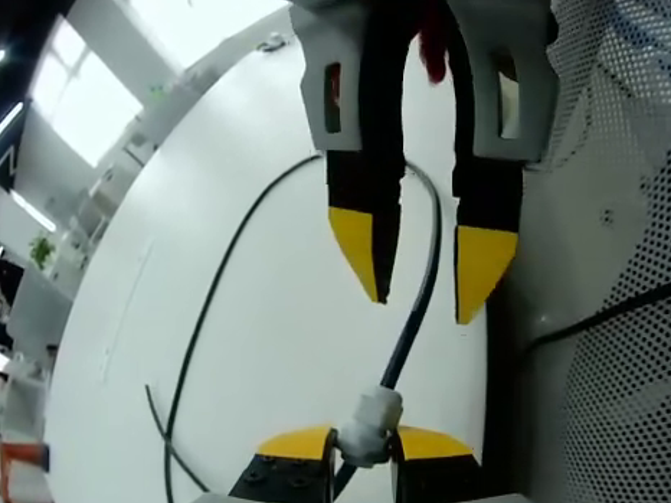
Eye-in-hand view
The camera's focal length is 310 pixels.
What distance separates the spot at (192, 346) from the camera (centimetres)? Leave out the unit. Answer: 31.1
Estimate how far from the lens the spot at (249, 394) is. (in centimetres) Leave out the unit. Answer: 24.1
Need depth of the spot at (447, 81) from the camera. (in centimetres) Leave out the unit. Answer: 38.6
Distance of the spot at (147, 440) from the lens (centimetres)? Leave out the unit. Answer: 26.9
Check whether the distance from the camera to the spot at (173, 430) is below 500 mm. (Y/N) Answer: Y.
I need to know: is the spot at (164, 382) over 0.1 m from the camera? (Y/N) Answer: Y.
